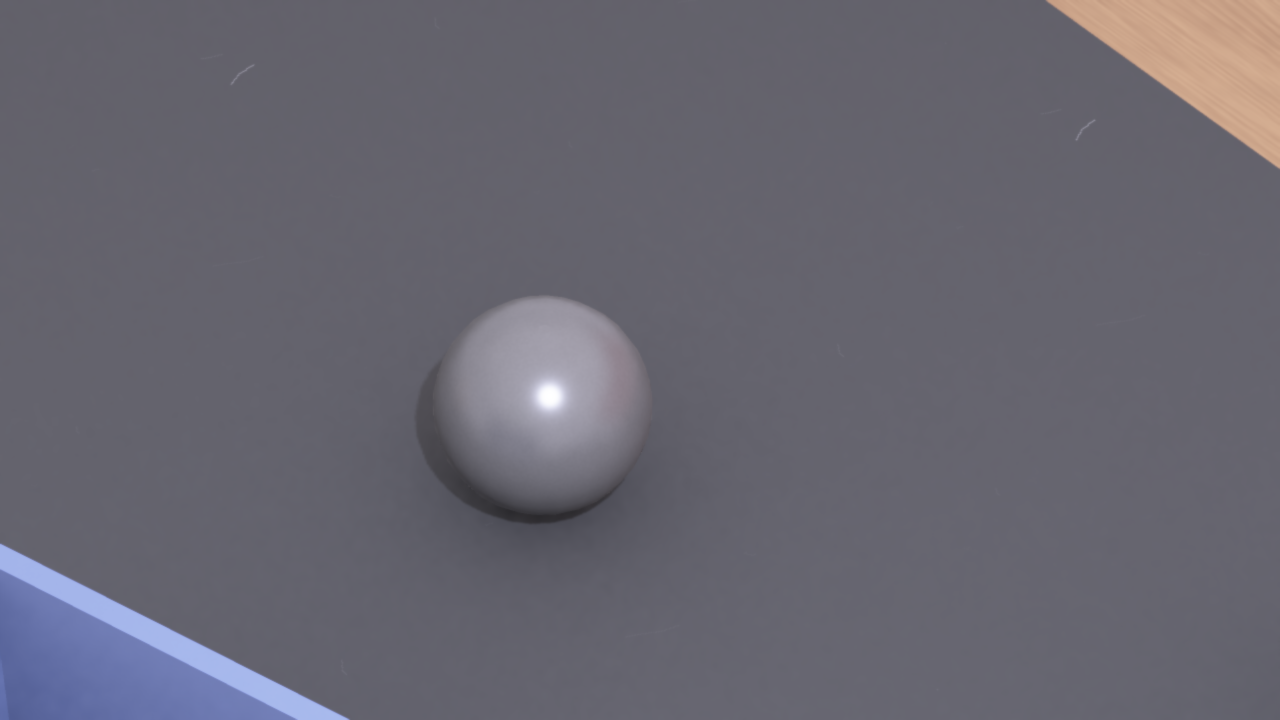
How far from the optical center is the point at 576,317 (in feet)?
3.349

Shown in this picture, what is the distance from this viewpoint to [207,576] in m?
1.029

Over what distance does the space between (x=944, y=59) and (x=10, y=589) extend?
1.218 ft

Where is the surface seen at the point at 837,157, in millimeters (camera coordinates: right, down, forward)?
(56, -58, 1144)

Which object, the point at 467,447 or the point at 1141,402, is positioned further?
the point at 1141,402

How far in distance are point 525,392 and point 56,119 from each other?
209 mm

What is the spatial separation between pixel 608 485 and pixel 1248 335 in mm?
195

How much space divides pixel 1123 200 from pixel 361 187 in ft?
0.708

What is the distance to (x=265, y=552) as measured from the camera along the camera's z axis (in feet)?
3.397

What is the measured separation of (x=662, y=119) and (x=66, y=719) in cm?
29.3

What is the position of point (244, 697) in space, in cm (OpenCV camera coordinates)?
(-8.9, 7.6, 89.9)

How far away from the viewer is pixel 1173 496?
3.474ft

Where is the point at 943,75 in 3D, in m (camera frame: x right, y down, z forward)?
(0.089, -0.083, 1.170)

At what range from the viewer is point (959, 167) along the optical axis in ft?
3.751

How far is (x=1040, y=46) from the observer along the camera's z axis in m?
1.180

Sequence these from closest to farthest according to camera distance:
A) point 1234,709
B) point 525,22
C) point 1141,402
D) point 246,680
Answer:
point 246,680
point 1234,709
point 1141,402
point 525,22

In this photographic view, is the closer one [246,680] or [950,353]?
[246,680]

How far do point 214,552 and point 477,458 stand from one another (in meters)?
0.075

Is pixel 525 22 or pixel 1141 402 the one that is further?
pixel 525 22

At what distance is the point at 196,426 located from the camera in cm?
106.5

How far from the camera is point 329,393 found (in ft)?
3.526

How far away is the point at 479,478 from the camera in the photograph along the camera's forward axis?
102.1 cm

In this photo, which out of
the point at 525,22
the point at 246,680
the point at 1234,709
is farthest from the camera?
the point at 525,22
